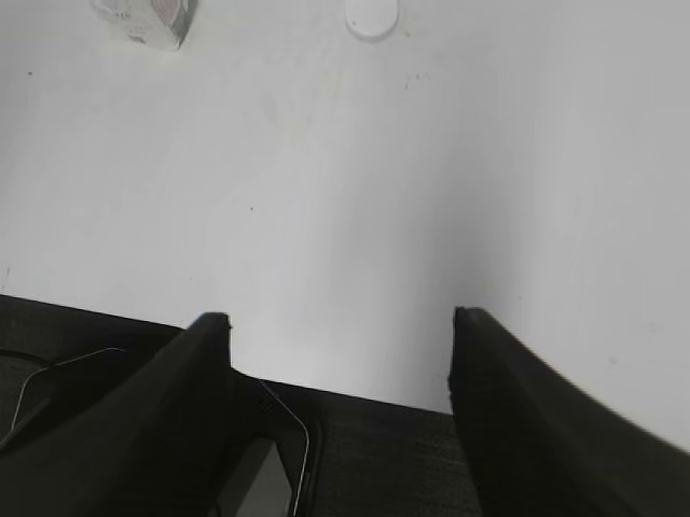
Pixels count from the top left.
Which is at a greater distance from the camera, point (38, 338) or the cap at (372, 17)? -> Point (38, 338).
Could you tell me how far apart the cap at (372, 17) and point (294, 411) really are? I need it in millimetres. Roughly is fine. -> 758 mm.
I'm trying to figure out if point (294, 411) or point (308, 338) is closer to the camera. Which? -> Point (308, 338).
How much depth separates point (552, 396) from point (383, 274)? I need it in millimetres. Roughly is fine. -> 291 mm.
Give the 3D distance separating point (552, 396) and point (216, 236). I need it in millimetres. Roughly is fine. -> 321 mm.
